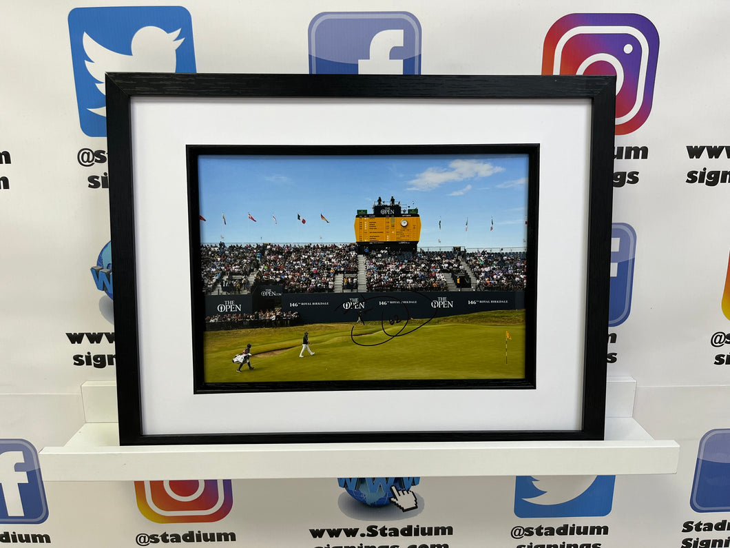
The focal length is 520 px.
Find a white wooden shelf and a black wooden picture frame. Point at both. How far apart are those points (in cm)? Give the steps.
White wooden shelf: at (359, 455), depth ≈ 44.2 cm
Black wooden picture frame: at (321, 95), depth ≈ 44.5 cm
Gap in the image plane ≈ 31.2 cm
Depth gap = 44.5 - 44.2 = 0.3 cm
Total distance = √(gap in the image plane² + depth gap²) = √(31.2² + 0.3²) = 31.2 cm
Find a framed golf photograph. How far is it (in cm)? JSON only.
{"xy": [361, 256], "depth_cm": 47.2}
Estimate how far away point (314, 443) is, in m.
0.461
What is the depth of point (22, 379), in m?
0.522
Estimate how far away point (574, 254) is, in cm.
45.7
